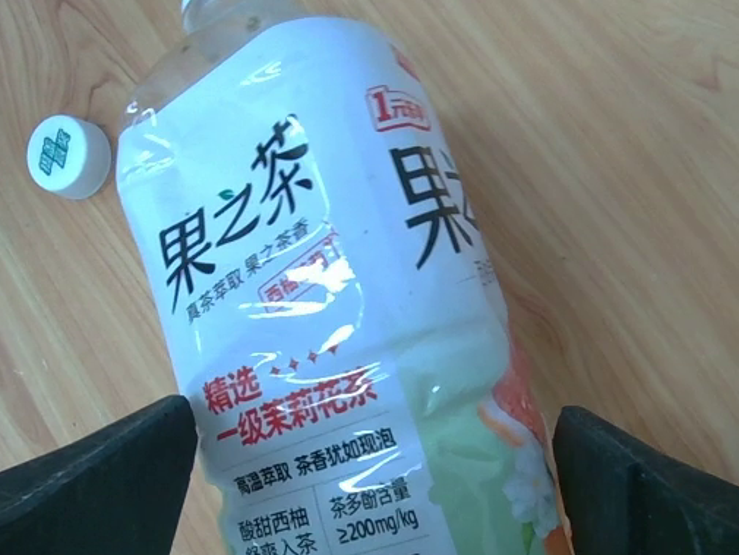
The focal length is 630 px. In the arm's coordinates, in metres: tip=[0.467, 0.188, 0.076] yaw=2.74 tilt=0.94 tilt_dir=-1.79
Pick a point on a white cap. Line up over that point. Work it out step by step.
White cap: pixel (69, 145)
Going straight down, the gripper lands at: (372, 415)
Gap right in the picture ≈ -0.131 m
Gap up in the picture ≈ 0.093 m
Picture right, in the arm's axes = (cos(yaw), sin(yaw)) = (cos(2.74), sin(2.74)) = (-0.920, 0.391)
Picture up, in the arm's axes = (-sin(yaw), cos(yaw)) = (-0.391, -0.920)
Move = gap right × picture right + gap up × picture up = -0.131 × (-0.920, 0.391) + 0.093 × (-0.391, -0.920) = (0.084, -0.137) m
Goal = tip + move = (0.467, 0.188) + (0.084, -0.137) = (0.551, 0.051) m
Distance to move = √(0.084² + (-0.137)²) = 0.161 m
Lined up already (within 0.02 m)? 0.161 ≥ 0.02, so no
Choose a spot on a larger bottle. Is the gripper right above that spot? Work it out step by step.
Larger bottle: pixel (350, 363)
Going straight down, the gripper lands at: (372, 415)
Gap right in the picture ≈ 0.002 m
Gap up in the picture ≈ 0.012 m
Picture right, in the arm's axes = (cos(yaw), sin(yaw)) = (cos(2.74), sin(2.74)) = (-0.920, 0.391)
Picture up, in the arm's axes = (-sin(yaw), cos(yaw)) = (-0.391, -0.920)
Move = gap right × picture right + gap up × picture up = 0.002 × (-0.920, 0.391) + 0.012 × (-0.391, -0.920) = (-0.007, -0.010) m
Goal = tip + move = (0.467, 0.188) + (-0.007, -0.010) = (0.460, 0.178) m
Distance to move = √((-0.007)² + (-0.010)²) = 0.012 m
Lined up (within 0.02 m)? 0.012 < 0.02, so yes
